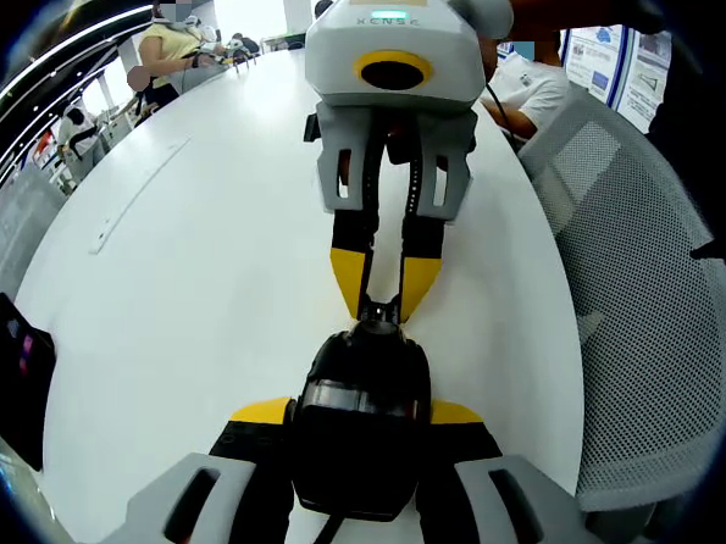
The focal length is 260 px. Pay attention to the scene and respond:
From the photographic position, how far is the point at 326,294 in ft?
0.622

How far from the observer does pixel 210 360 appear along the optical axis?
6.27 inches

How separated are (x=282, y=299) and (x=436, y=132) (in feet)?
0.503

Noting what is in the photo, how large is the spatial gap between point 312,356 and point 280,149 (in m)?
0.284

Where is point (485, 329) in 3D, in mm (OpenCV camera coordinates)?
(90, 42, 171)

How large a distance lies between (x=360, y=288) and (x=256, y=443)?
107mm

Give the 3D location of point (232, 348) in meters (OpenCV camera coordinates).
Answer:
(-0.096, 0.055, 0.165)

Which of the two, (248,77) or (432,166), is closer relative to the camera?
(432,166)

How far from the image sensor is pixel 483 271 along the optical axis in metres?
0.198

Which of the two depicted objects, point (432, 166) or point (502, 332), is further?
point (502, 332)

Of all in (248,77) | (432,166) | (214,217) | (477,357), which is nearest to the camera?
(432,166)

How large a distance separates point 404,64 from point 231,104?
65.8 cm

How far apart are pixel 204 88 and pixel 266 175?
0.996 metres

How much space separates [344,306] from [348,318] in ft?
0.033

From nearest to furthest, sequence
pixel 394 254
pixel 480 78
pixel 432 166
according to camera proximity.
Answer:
1. pixel 480 78
2. pixel 432 166
3. pixel 394 254

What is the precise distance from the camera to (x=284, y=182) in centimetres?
26.9

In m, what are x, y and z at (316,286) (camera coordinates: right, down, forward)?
(-0.035, 0.011, 0.194)

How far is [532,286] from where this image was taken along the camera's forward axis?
189 millimetres

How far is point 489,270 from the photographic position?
0.199 meters

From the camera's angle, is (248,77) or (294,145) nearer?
(294,145)

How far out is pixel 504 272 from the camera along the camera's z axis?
0.197m

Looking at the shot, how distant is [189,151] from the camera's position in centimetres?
35.3

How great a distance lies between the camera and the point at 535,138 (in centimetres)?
27.0
